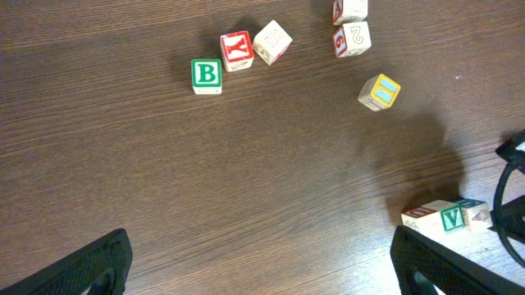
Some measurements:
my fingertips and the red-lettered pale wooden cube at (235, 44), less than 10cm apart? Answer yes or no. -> No
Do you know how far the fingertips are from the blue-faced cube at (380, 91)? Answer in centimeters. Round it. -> 27
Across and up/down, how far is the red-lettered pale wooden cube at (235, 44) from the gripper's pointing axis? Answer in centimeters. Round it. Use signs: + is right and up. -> (-3, 5)
